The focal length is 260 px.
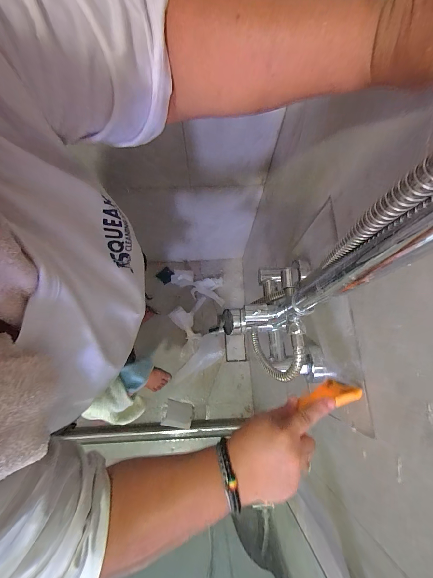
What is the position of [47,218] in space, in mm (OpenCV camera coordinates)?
(-133, -56, 202)

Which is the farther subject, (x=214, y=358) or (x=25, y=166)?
(x=214, y=358)

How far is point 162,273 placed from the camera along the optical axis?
4.054 ft

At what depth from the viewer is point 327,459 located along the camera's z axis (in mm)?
395

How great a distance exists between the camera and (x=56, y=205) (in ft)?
0.693

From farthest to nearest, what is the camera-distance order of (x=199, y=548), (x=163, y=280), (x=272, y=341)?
(x=163, y=280), (x=199, y=548), (x=272, y=341)

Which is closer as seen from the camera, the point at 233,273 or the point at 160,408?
the point at 160,408

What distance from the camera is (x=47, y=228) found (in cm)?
20.2

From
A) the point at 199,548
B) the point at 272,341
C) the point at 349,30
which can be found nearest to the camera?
the point at 349,30

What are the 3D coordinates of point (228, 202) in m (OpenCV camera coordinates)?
(0.038, -0.273, 0.809)

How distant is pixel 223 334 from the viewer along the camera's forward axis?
3.788 feet

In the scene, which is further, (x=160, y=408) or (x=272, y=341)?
(x=160, y=408)

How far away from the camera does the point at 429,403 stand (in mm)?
201

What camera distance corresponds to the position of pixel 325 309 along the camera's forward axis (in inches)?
14.45

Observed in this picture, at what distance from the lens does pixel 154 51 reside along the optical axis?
20.0 cm

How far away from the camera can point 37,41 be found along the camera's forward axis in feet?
0.531

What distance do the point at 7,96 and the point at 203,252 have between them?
1000 millimetres

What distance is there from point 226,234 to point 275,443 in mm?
794

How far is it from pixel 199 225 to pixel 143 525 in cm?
83.3

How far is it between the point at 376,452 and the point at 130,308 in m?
0.315

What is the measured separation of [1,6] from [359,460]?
494 mm

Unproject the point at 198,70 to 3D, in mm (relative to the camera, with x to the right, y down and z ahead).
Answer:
(-15, -179, 210)
